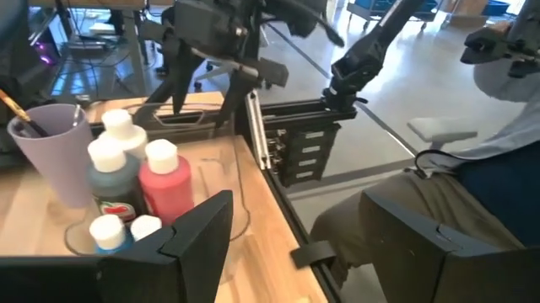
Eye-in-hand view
What distance along the pointing axis separates the jaws from the white bottle at (122,131)? No need to be exact. 7in
Is the gripper going to be short of the white cap at (162,151) even after moving 3.5in in the direction it points? Yes
How far to the left or right of where the gripper is pointing is the white bottle at (122,131)? No need to be exact. Left 7in
which way to nudge the arm for the white cap at (162,151), left or right Left
